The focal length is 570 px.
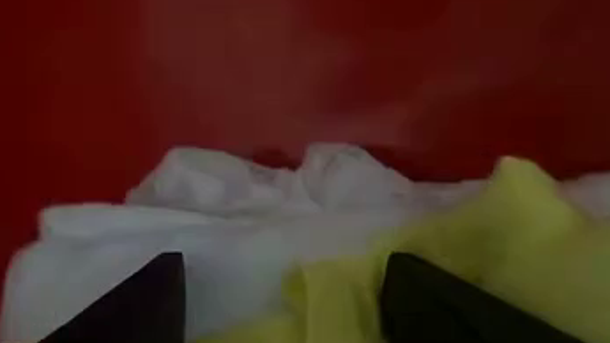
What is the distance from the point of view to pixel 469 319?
8.0 centimetres

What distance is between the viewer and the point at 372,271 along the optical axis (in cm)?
11.8

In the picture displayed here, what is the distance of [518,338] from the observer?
0.07 metres

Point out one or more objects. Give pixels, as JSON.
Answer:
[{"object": "white lacy garment", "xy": [188, 241]}]

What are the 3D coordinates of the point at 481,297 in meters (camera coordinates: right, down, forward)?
(0.025, 0.019, 0.088)

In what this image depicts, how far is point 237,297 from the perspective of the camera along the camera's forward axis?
118 mm

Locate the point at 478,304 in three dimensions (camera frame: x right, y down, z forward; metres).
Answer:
(0.024, 0.019, 0.085)

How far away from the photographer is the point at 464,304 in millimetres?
85

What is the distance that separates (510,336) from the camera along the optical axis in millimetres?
75

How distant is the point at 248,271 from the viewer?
119 millimetres

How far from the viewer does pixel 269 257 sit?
4.73 inches
